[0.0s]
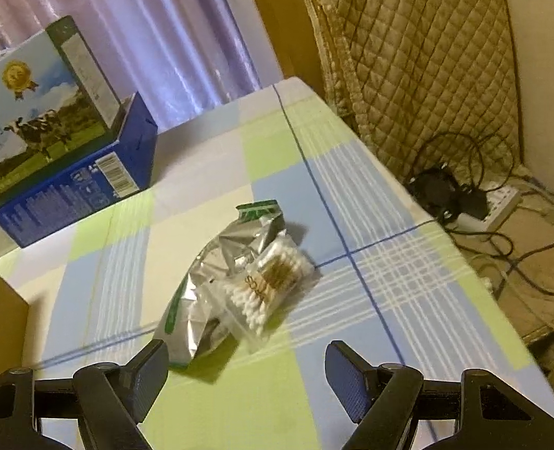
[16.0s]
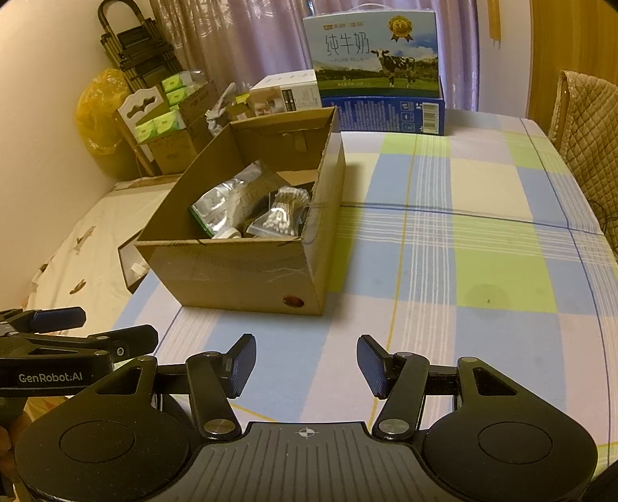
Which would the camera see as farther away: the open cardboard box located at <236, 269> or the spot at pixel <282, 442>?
Probably the open cardboard box located at <236, 269>.
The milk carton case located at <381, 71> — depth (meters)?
About 0.538 meters from the camera.
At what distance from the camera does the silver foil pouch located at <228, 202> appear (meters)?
Somewhere near 0.438 meters.
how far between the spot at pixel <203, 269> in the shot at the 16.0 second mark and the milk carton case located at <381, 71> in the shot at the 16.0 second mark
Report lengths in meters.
Estimated: 0.534 meters.
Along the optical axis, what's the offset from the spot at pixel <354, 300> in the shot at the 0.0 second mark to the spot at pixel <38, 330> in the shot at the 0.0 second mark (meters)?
Estimated 0.097 meters.
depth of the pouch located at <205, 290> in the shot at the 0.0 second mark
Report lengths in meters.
It's about 0.338 meters away.
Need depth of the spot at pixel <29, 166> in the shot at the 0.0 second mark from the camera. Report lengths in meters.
That's 0.510 meters.
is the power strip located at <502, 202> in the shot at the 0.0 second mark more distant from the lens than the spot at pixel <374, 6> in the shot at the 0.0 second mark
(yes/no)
yes
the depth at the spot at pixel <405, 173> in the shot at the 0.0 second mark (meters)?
0.788 meters.
